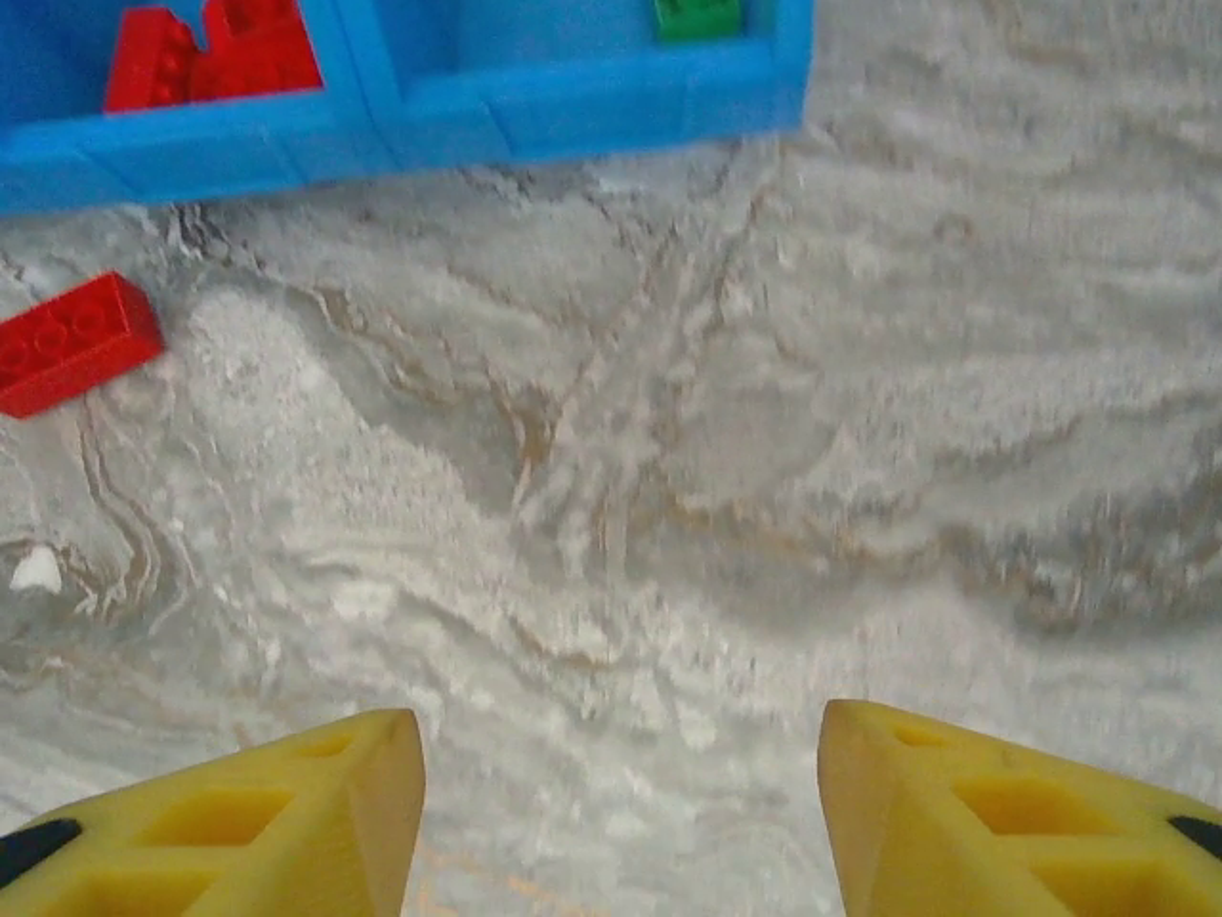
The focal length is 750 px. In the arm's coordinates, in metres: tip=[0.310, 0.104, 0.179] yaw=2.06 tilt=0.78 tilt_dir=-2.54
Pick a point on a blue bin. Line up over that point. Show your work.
Blue bin: at (440, 85)
Spot straight below the gripper: (677, 727)
Error right in the image ≈ -0.069 m
Error up in the image ≈ 0.212 m
Image right, in the arm's axes = (cos(yaw), sin(yaw)) = (cos(2.06), sin(2.06)) = (-0.470, 0.883)
Image up, in the arm's axes = (-sin(yaw), cos(yaw)) = (-0.883, -0.470)
Move = error right × image right + error up × image up = -0.069 × (-0.470, 0.883) + 0.212 × (-0.883, -0.470) = (-0.155, -0.161) m
Goal = tip + move = (0.310, 0.104) + (-0.155, -0.161) = (0.155, -0.057) m
Length of the move = √((-0.155)² + (-0.161)²) = 0.223 m
Lined up before moving (within 0.02 m)? 0.223 ≥ 0.02, so no
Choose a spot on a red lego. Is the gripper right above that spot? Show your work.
Red lego: at (96, 333)
Spot straight below the gripper: (677, 727)
Error right in the image ≈ -0.217 m
Error up in the image ≈ 0.147 m
Image right, in the arm's axes = (cos(yaw), sin(yaw)) = (cos(2.06), sin(2.06)) = (-0.470, 0.883)
Image up, in the arm's axes = (-sin(yaw), cos(yaw)) = (-0.883, -0.470)
Move = error right × image right + error up × image up = -0.217 × (-0.470, 0.883) + 0.147 × (-0.883, -0.470) = (-0.028, -0.261) m
Goal = tip + move = (0.310, 0.104) + (-0.028, -0.261) = (0.282, -0.157) m
Length of the move = √((-0.028)² + (-0.261)²) = 0.262 m
Lined up (within 0.02 m)? 0.262 ≥ 0.02, so no
